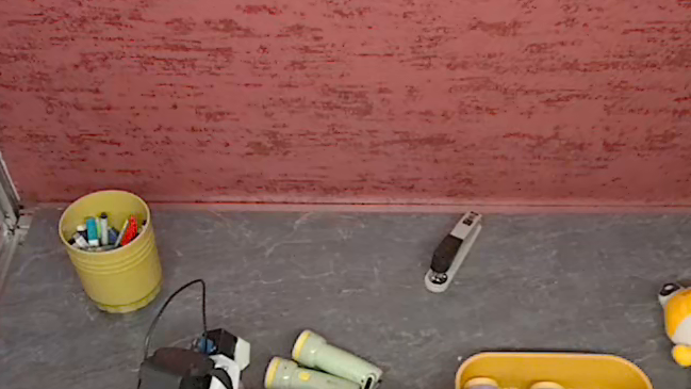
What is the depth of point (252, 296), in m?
1.12
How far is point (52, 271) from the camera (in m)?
1.15
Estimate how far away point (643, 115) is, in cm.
112.2
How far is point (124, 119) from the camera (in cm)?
113.1
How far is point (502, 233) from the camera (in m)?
1.21
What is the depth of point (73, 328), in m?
1.08
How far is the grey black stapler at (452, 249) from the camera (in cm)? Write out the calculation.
Edges: (431, 290), (472, 208)
Physical size ~ 14.3 cm
Apparent size = sqrt((472 - 431)**2 + (290 - 208)**2) = 92 px
Focal length ~ 770 px
Depth = focal length * physical size / apparent size = 770 * 14.3 / 92 = 119.7 cm
